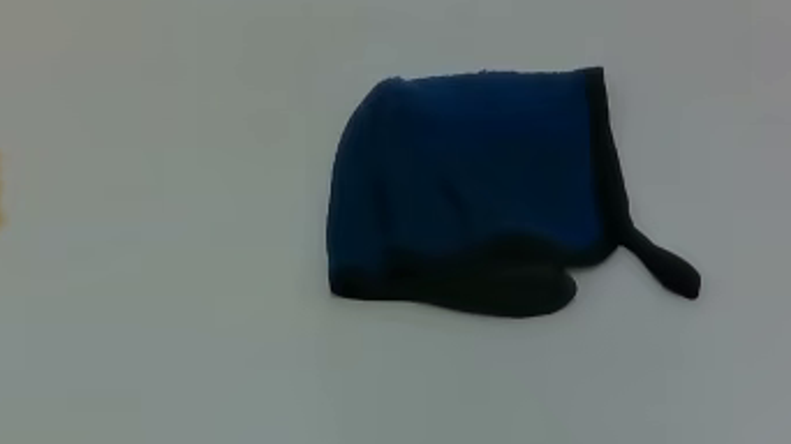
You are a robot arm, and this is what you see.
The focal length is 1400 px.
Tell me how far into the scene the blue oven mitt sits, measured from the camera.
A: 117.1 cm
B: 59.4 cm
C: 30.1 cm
B: 59.4 cm
